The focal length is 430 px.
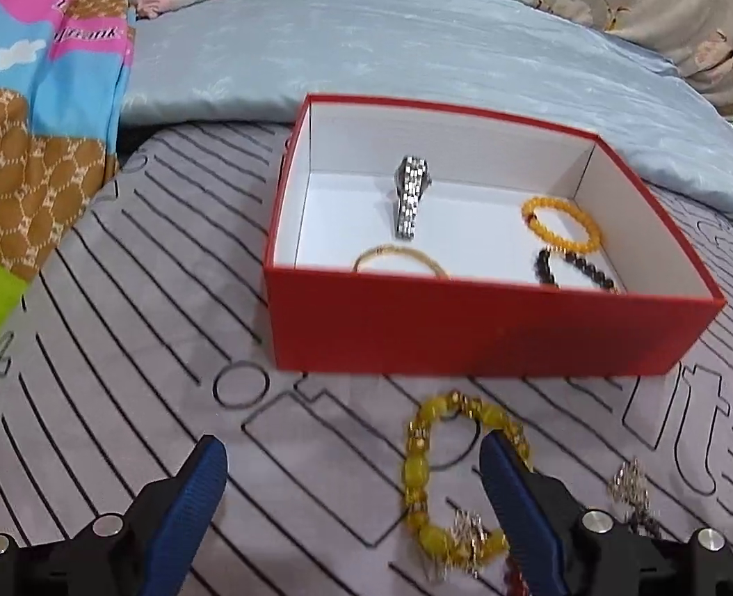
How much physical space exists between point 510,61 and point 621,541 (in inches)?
24.18

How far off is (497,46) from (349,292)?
614mm

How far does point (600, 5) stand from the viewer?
833 millimetres

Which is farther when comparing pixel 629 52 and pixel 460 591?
pixel 629 52

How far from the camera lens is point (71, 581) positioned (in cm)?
4.8

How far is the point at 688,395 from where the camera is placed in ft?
0.67

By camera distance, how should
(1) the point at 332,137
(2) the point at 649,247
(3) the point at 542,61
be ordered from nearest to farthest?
1. (2) the point at 649,247
2. (1) the point at 332,137
3. (3) the point at 542,61

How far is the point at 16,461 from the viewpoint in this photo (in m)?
0.14

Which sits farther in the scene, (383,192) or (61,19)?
(61,19)

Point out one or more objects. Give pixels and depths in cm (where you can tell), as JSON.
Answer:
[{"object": "red box", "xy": [489, 329], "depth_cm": 17.1}, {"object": "dark bead bracelet", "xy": [575, 269]}, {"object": "thin gold bangle", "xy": [400, 257]}, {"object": "silver watch", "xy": [412, 193], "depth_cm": 27.3}, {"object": "yellow bead bracelet", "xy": [430, 484]}, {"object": "blue pillow", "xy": [419, 52], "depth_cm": 47.2}]

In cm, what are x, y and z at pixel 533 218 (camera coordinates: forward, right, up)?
(29.1, 12.1, 5.9)

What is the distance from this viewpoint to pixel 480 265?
0.846 ft

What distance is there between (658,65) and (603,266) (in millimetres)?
1083

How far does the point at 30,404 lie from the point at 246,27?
1.860ft

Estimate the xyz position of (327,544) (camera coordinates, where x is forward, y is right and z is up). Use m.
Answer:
(0.143, -0.014, -0.094)

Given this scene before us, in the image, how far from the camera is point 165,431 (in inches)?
6.47

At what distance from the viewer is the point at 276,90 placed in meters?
0.34

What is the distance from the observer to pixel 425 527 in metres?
0.15
